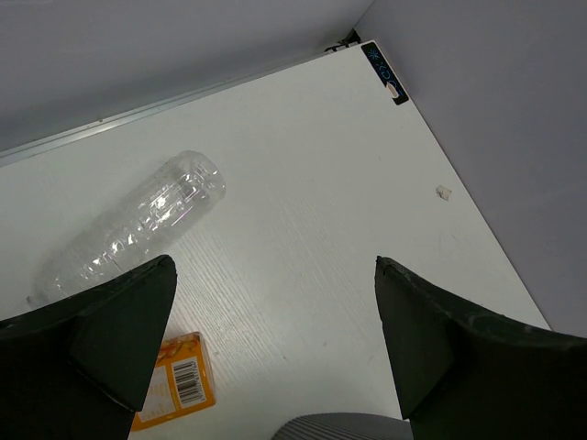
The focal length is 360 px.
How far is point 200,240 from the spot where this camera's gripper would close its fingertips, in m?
0.250

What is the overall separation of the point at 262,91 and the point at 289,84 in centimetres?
4.3

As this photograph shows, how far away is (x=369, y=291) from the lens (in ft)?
1.491

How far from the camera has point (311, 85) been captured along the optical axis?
50.2 cm

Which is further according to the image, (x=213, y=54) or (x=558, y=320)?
(x=558, y=320)

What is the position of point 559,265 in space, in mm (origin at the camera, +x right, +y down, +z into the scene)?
(401, 61, 522)

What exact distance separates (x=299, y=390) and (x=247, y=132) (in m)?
0.303

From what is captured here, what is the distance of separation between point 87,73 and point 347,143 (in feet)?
1.049

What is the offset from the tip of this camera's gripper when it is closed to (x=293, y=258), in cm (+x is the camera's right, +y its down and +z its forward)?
(1.4, 2.4, 27.4)

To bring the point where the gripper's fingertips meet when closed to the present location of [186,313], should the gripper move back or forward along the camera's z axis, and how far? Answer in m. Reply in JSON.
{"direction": "forward", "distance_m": 0.210}

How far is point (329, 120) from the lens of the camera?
49.9cm

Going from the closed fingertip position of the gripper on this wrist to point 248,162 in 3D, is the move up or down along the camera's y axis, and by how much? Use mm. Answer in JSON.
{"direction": "up", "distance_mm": 89}

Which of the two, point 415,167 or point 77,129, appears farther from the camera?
point 415,167

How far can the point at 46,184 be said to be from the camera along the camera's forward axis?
1.107 feet

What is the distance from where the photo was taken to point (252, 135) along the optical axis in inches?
17.45

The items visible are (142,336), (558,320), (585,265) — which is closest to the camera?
(142,336)

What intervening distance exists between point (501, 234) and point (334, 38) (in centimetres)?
41.7

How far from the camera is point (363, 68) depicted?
554mm

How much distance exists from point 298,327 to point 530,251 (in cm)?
39.4

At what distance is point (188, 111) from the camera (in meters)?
0.417

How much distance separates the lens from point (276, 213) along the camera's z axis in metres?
0.429

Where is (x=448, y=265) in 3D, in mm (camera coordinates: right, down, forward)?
(236, 61, 522)

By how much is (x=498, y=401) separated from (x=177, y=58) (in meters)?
0.431

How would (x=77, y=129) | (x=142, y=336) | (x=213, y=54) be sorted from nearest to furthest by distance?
(x=142, y=336), (x=77, y=129), (x=213, y=54)

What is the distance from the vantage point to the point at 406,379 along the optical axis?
0.110 meters

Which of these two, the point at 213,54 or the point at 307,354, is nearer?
the point at 307,354

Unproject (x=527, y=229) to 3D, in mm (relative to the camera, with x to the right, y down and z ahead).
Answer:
(361, 9, 534)
